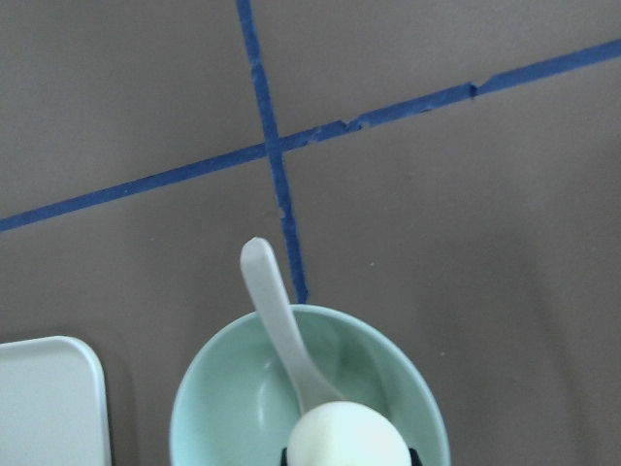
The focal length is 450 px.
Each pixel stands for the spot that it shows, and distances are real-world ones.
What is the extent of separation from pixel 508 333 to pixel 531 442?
0.189 ft

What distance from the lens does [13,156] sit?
350 millimetres

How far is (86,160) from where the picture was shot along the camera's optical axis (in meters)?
0.331

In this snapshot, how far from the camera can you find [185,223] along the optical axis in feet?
0.998

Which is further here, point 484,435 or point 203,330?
point 203,330

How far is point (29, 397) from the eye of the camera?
31.9 cm

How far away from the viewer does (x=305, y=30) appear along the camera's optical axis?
11.67 inches

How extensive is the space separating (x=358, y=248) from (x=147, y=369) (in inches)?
6.43

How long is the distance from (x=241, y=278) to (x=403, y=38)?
7.18 inches

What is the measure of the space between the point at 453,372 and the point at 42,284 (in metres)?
0.292

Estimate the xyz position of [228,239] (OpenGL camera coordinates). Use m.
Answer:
(-0.055, -0.005, -0.295)

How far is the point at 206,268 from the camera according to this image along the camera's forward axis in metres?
0.297

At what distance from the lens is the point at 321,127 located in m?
0.287

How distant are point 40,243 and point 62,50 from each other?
150 millimetres

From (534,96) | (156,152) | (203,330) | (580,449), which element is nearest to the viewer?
(580,449)

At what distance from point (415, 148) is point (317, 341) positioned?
0.128 metres

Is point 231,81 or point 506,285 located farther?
point 231,81

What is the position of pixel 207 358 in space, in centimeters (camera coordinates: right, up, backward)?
(-5.7, -6.9, -24.4)

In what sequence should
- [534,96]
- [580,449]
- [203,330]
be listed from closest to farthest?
[580,449]
[534,96]
[203,330]

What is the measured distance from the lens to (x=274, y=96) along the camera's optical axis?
0.297 metres

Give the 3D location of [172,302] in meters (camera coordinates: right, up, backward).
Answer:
(-0.094, -0.048, -0.301)

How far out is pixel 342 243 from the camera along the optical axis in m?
0.275

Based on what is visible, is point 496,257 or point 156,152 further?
point 156,152
